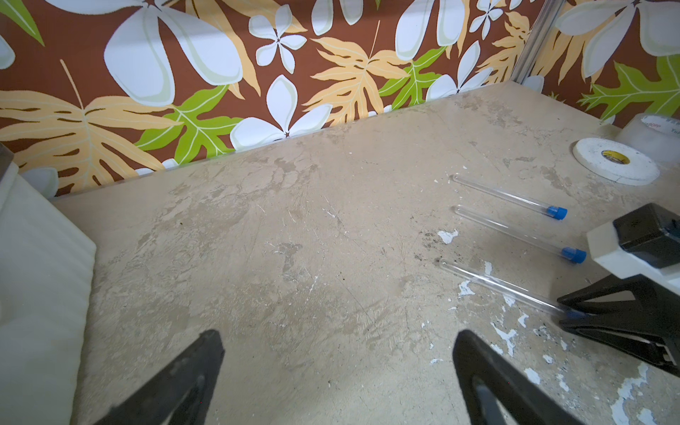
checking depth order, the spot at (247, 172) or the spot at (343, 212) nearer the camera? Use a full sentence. Checking the spot at (247, 172) against the spot at (343, 212), the one with less depth is the spot at (343, 212).
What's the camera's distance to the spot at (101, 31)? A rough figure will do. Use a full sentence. From the lens, the spot at (101, 31) is about 319 mm away.
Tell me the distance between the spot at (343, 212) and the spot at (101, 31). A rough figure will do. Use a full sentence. Measured in 3D, the distance from the spot at (343, 212) to the spot at (101, 31) is 399 mm.
